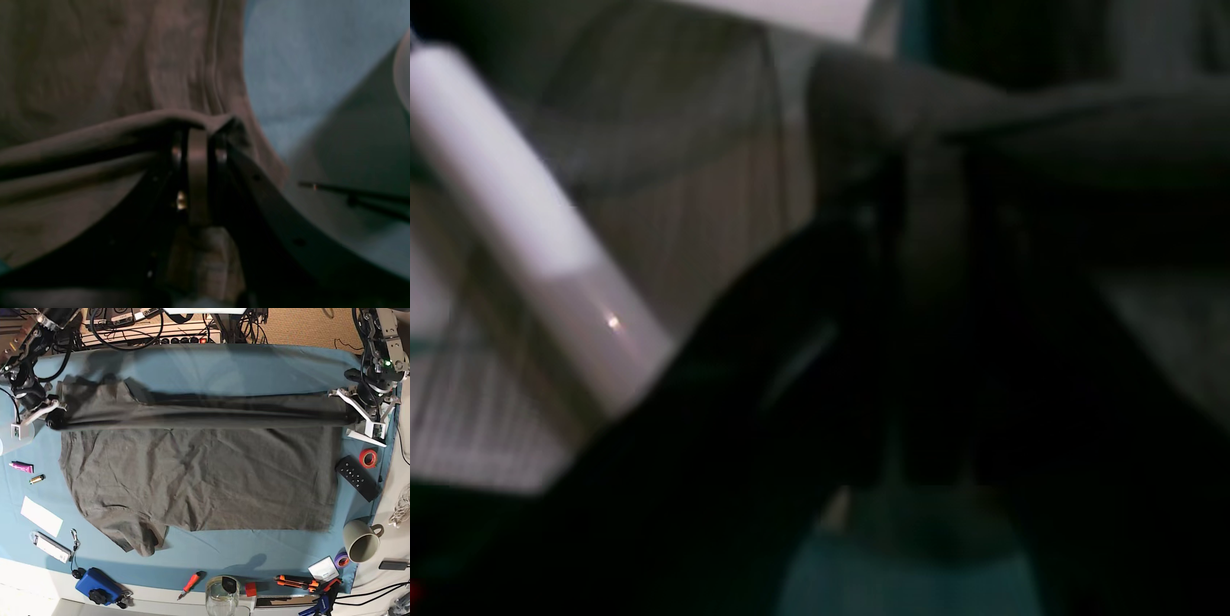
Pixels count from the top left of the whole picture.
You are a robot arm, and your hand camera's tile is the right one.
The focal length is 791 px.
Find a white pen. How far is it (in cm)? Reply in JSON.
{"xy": [522, 210], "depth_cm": 15.0}
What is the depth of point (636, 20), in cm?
15.4
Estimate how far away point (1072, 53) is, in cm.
14.9
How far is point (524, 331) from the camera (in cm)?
15.8
